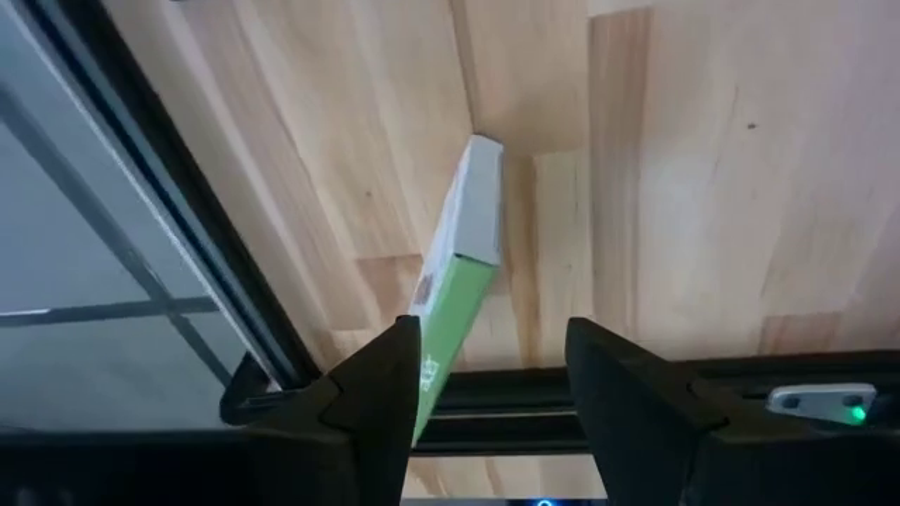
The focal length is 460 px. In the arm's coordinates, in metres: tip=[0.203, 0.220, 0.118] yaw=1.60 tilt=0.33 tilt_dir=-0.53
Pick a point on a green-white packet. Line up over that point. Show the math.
Green-white packet: pixel (460, 260)
Spot straight below the gripper: (508, 252)
Offset right in the image ~ -0.013 m
Offset up in the image ~ 0.003 m
Image right, in the arm's axes = (cos(yaw), sin(yaw)) = (cos(1.60), sin(1.60)) = (-0.029, 1.000)
Image up, in the arm's axes = (-sin(yaw), cos(yaw)) = (-1.000, -0.029)
Move = offset right * image right + offset up * image up = -0.013 * (-0.029, 1.000) + 0.003 * (-1.000, -0.029) = (-0.003, -0.013) m
Goal = tip + move = (0.203, 0.220) + (-0.003, -0.013) = (0.200, 0.207) m
Length of the move = sqrt((-0.003)**2 + (-0.013)**2) = 0.013 m
Already lined up (within 0.02 m)? 0.013 < 0.02, so yes
